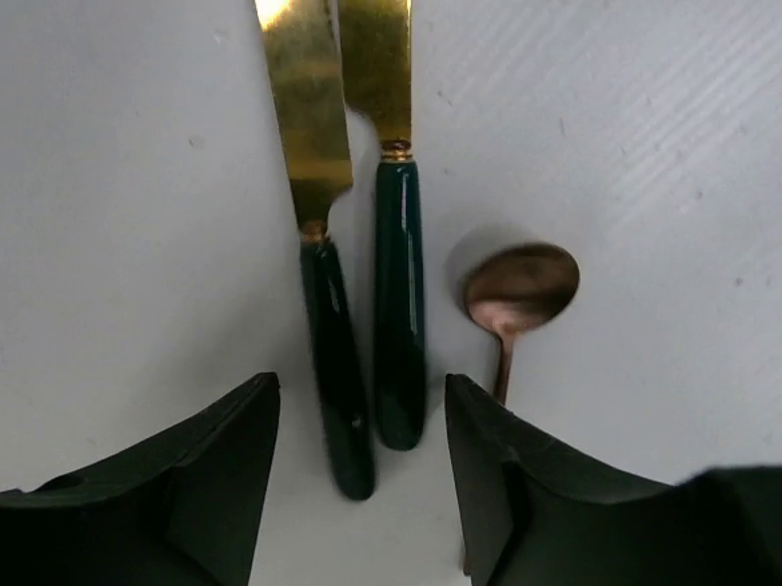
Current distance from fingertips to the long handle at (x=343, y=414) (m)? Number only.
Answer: 0.010
